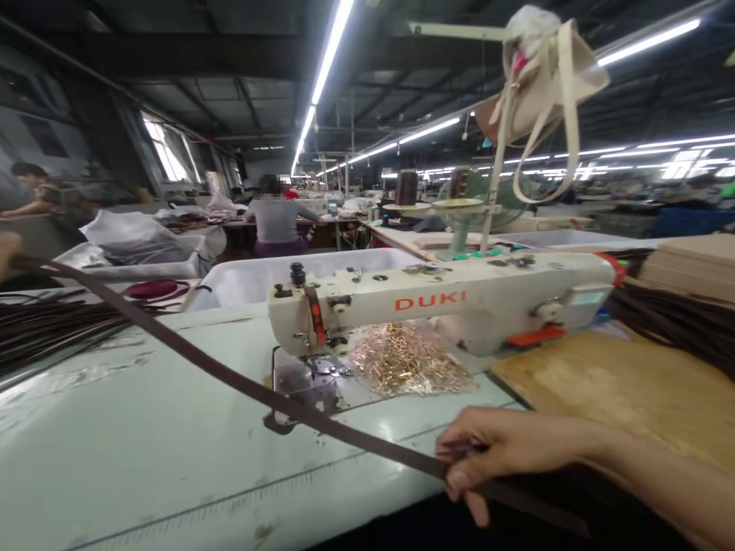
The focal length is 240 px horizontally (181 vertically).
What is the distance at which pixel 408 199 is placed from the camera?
24.18 inches

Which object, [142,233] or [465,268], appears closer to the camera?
[465,268]

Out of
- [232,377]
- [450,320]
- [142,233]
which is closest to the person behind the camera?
[232,377]

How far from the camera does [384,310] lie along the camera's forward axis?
0.31m

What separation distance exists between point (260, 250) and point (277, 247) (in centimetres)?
13.3

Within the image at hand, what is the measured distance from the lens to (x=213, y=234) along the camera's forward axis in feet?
5.87

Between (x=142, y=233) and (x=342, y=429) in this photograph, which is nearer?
(x=342, y=429)

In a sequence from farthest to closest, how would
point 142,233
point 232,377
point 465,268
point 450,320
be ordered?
point 142,233 > point 450,320 > point 465,268 > point 232,377

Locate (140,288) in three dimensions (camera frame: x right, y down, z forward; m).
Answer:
(-0.773, 0.057, 0.769)

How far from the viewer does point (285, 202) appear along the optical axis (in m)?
1.54

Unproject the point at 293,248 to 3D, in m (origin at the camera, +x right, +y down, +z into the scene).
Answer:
(-0.607, -0.291, 1.919)

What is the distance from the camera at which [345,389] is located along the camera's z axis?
0.36 metres

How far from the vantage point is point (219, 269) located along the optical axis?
105.7cm

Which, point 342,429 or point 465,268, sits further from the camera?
point 465,268

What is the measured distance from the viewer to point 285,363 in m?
0.41

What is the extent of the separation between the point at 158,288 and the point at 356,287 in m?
0.87

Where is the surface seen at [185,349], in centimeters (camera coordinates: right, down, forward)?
(-17.5, 9.4, 22.0)

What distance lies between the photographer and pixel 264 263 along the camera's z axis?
3.995 feet

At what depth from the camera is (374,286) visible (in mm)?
299

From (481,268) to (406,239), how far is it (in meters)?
1.16

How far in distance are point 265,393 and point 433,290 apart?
9.42 inches

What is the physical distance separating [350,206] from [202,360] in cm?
346.2

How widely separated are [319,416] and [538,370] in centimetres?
35.5
